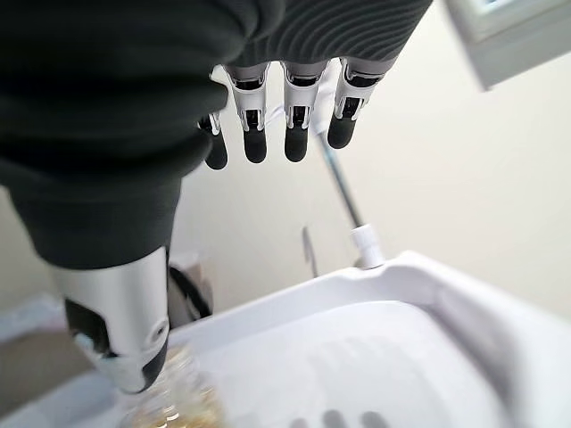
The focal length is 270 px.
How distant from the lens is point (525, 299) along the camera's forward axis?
504 millimetres

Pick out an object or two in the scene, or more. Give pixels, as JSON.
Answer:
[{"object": "bottle", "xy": [175, 404]}]

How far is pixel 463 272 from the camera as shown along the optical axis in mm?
527
